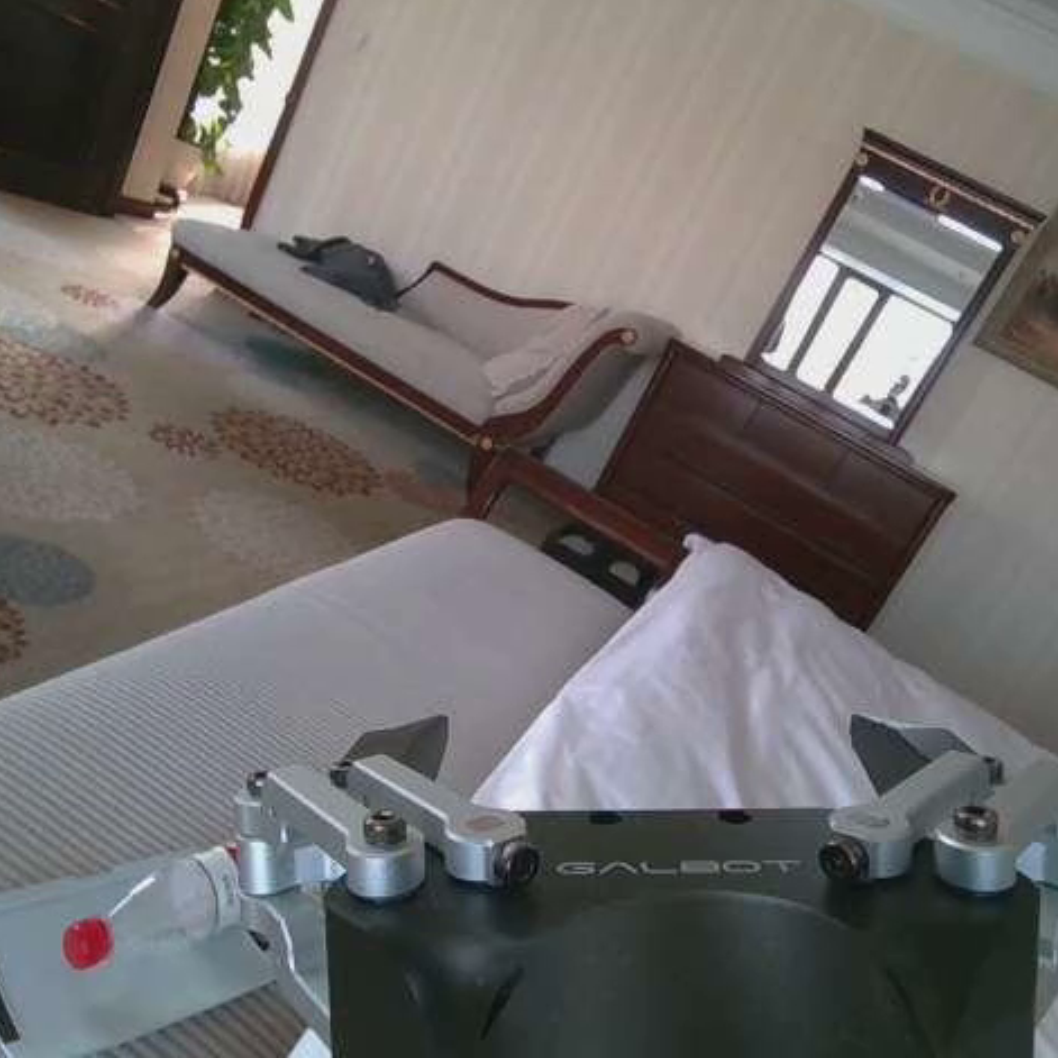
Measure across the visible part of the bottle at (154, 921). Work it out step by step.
Real size ≈ 5.3 cm
Endpoints: (137, 886), (168, 948)
Size in pixels = √((168 - 137)² + (948 - 886)²) = 69 px
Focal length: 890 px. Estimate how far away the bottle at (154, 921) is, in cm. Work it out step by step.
Distance = focal length × real size / size in pixels = 890 × 5.3 / 69 = 68.4 cm
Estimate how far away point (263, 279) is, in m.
3.380
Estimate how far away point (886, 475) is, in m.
3.165
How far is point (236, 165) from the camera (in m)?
5.119
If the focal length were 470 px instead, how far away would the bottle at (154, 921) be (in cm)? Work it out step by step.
Distance = focal length × real size / size in pixels = 470 × 5.3 / 69 = 36.1 cm
